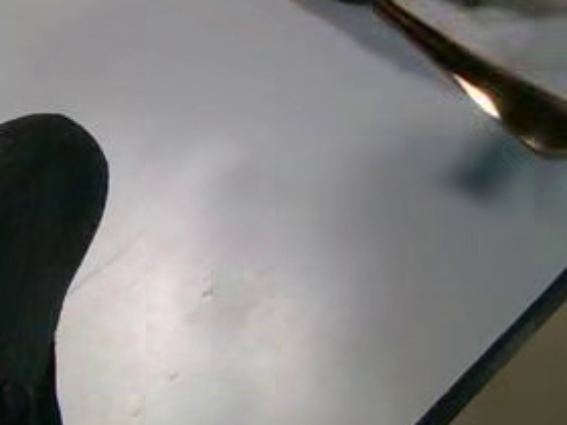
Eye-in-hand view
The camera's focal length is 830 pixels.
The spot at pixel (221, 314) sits 21.6 cm from the camera.
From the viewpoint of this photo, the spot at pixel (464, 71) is 24.3 cm away.
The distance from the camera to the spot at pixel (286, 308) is 21.4 cm.
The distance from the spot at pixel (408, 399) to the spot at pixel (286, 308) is 3.8 cm.
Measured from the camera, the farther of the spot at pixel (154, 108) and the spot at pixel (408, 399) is the spot at pixel (154, 108).
